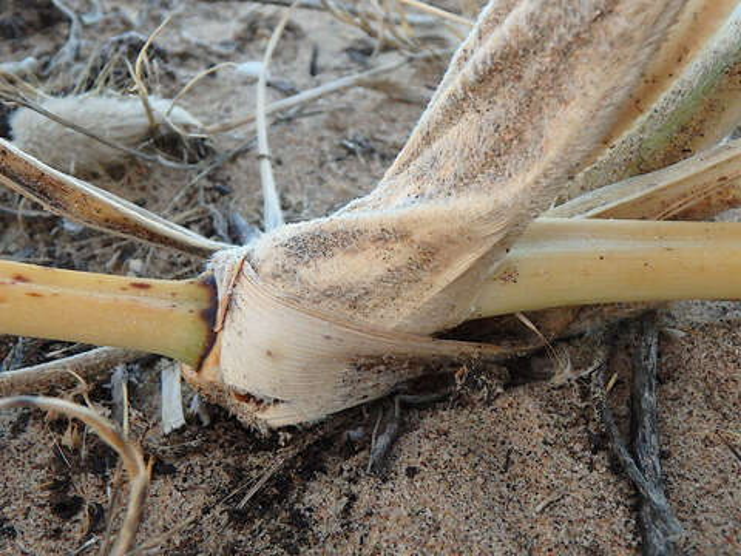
Given the dry grass blade at x=323, y=91 and the dry twig at x=627, y=459, return the one farther from the camera. -> dry grass blade
I need the width of the dry twig at x=627, y=459. I need it in m. -> 0.002
How far into the scene is the pale dried leaf sheath at x=307, y=355, counting from the camera? I need it in m. -> 0.071
